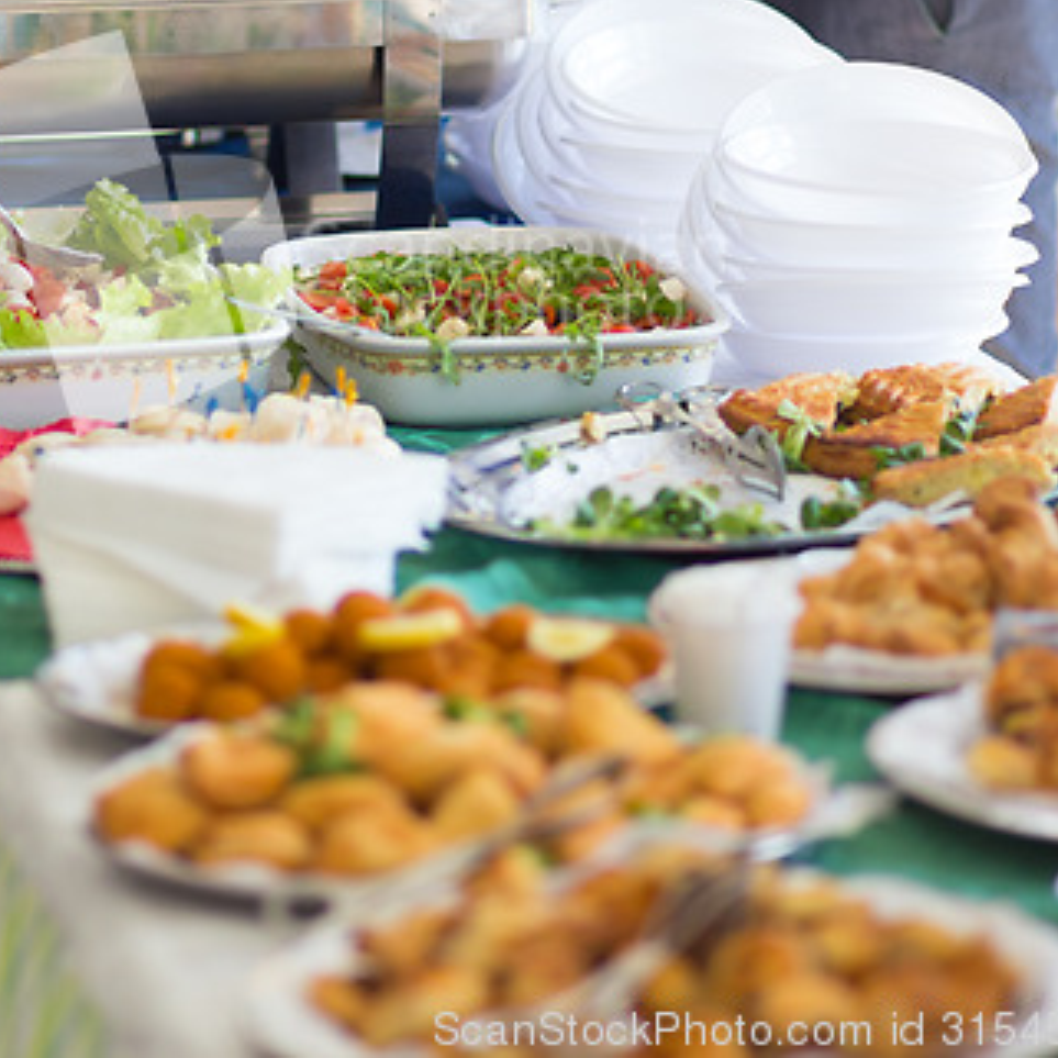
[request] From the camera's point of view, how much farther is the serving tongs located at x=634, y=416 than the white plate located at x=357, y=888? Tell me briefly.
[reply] It's 2.1 feet farther away.
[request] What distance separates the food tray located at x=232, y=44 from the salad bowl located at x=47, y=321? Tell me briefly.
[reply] I get 1.3 feet.
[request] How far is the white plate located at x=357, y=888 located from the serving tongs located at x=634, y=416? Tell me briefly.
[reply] 2.2 feet or so.
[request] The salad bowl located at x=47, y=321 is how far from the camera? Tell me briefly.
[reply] 7.5 feet, roughly.
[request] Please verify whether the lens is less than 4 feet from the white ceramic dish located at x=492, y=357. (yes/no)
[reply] no
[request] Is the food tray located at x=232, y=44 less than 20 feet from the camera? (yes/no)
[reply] yes
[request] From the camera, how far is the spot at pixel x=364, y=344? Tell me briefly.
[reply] The camera is 7.5 feet from the spot at pixel x=364, y=344.
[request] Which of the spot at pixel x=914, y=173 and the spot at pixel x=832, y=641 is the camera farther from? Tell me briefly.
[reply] The more distant is the spot at pixel x=914, y=173.
